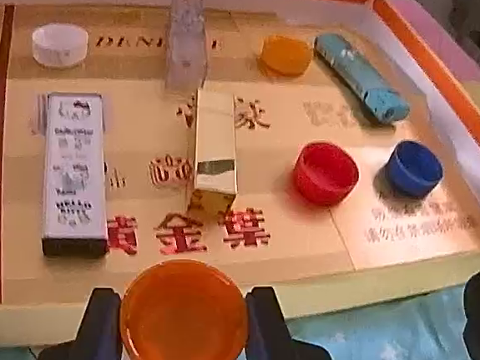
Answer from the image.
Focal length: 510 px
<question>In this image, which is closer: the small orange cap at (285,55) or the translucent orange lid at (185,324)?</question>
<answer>The translucent orange lid, I think.</answer>
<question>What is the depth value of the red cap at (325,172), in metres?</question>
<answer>That's 0.243 metres.</answer>
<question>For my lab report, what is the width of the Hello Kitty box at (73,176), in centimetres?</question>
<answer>Probably around 2.5 centimetres.</answer>
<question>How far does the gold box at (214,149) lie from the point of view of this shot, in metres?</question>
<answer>Maybe 0.217 metres.</answer>
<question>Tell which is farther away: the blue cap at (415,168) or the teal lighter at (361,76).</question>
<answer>The teal lighter.</answer>
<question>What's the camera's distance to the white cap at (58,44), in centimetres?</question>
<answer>I'd say 25.8 centimetres.</answer>
